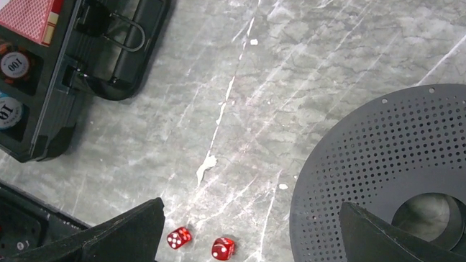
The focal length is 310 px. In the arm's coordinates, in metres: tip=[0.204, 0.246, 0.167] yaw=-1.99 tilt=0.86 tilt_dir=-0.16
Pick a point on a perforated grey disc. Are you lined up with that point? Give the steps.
Perforated grey disc: pixel (459, 140)
Going straight down, the gripper lands at: (290, 186)
Gap right in the picture ≈ 0.112 m
Gap up in the picture ≈ 0.034 m
Picture right, in the arm's axes = (cos(yaw), sin(yaw)) = (cos(-1.99), sin(-1.99)) = (-0.407, -0.913)
Picture up, in the arm's axes = (-sin(yaw), cos(yaw)) = (0.913, -0.407)
Move = gap right * picture right + gap up * picture up = 0.112 * (-0.407, -0.913) + 0.034 * (0.913, -0.407) = (-0.015, -0.116) m
New position = tip + move = (0.204, 0.246) + (-0.015, -0.116) = (0.189, 0.130) m
Distance to move = sqrt((-0.015)^2 + (-0.116)^2) = 0.117 m
Lined up (within 0.02 m)? 0.117 >= 0.02, so no
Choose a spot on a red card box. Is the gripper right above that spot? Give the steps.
Red card box: pixel (24, 14)
Going straight down, the gripper lands at: (290, 186)
Gap right in the picture ≈ -0.257 m
Gap up in the picture ≈ 0.158 m
Picture right, in the arm's axes = (cos(yaw), sin(yaw)) = (cos(-1.99), sin(-1.99)) = (-0.407, -0.913)
Picture up, in the arm's axes = (-sin(yaw), cos(yaw)) = (0.913, -0.407)
Move = gap right * picture right + gap up * picture up = -0.257 * (-0.407, -0.913) + 0.158 * (0.913, -0.407) = (0.249, 0.170) m
New position = tip + move = (0.204, 0.246) + (0.249, 0.170) = (0.453, 0.416) m
Distance to move = sqrt(0.249^2 + 0.170^2) = 0.301 m
Lined up (within 0.02 m)? 0.301 >= 0.02, so no
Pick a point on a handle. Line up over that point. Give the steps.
Handle: pixel (116, 89)
Going straight down, the gripper lands at: (290, 186)
Gap right in the picture ≈ -0.192 m
Gap up in the picture ≈ 0.091 m
Picture right, in the arm's axes = (cos(yaw), sin(yaw)) = (cos(-1.99), sin(-1.99)) = (-0.407, -0.913)
Picture up, in the arm's axes = (-sin(yaw), cos(yaw)) = (0.913, -0.407)
Move = gap right * picture right + gap up * picture up = -0.192 * (-0.407, -0.913) + 0.091 * (0.913, -0.407) = (0.161, 0.138) m
New position = tip + move = (0.204, 0.246) + (0.161, 0.138) = (0.365, 0.384) m
Distance to move = sqrt(0.161^2 + 0.138^2) = 0.212 m
Lined up already (within 0.02 m)? 0.212 >= 0.02, so no
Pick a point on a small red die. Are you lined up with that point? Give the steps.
Small red die: pixel (179, 237)
Going straight down, the gripper lands at: (290, 186)
Gap right in the picture ≈ -0.126 m
Gap up in the picture ≈ -0.061 m
Picture right, in the arm's axes = (cos(yaw), sin(yaw)) = (cos(-1.99), sin(-1.99)) = (-0.407, -0.913)
Picture up, in the arm's axes = (-sin(yaw), cos(yaw)) = (0.913, -0.407)
Move = gap right * picture right + gap up * picture up = -0.126 * (-0.407, -0.913) + (-0.061) * (0.913, -0.407) = (-0.004, 0.140) m
New position = tip + move = (0.204, 0.246) + (-0.004, 0.140) = (0.200, 0.386) m
Distance to move = sqrt((-0.004)^2 + 0.140^2) = 0.140 m
Lined up (within 0.02 m)? 0.140 >= 0.02, so no
